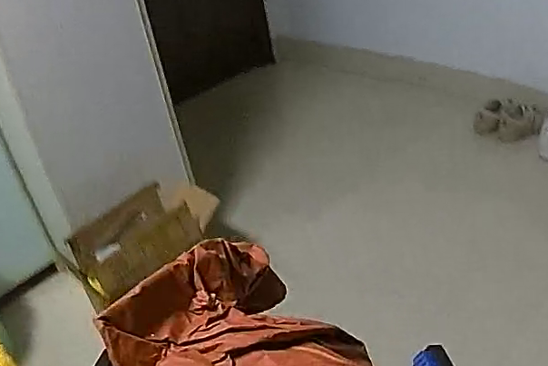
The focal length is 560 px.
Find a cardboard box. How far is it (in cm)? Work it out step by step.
Pixel: (154, 226)
Edge pixels: (80, 276), (206, 192)
Size in pixels = sqrt((206 - 80)^2 + (276 - 192)^2) = 151 px
Actual size ≈ 32.7 cm
Distance from the camera = focal length * actual size / size in pixels = 560 * 32.7 / 151 = 121.3 cm
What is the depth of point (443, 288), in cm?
118.7
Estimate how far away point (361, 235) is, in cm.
138.5
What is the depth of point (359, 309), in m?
1.189
